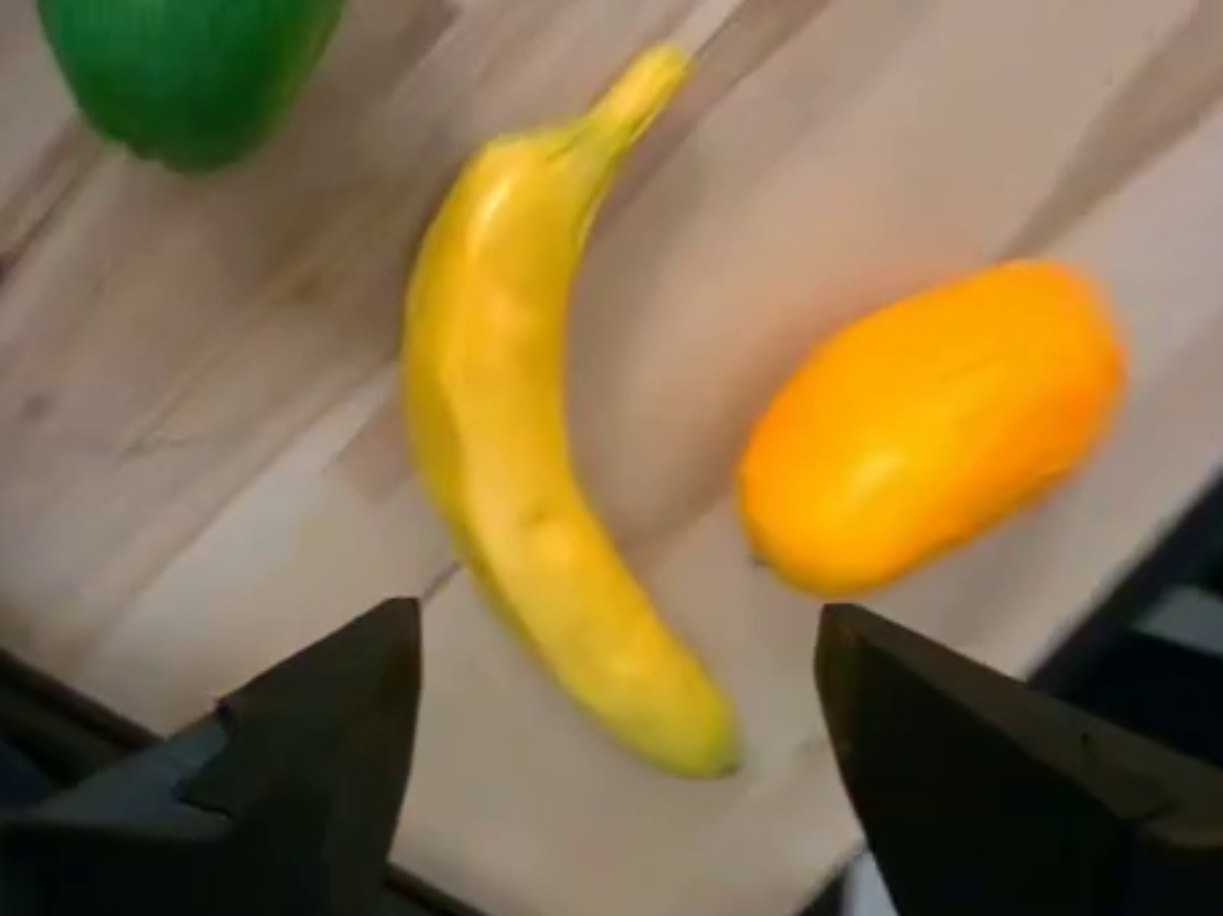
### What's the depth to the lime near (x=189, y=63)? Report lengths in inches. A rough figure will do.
6 in

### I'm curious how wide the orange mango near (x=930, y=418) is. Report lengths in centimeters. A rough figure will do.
6 cm

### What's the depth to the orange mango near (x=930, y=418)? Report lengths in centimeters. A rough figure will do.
20 cm

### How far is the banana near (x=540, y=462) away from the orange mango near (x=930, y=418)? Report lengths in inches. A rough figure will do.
4 in

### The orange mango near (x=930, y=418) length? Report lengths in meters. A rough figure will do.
0.10 m

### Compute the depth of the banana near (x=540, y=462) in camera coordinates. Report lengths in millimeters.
199 mm

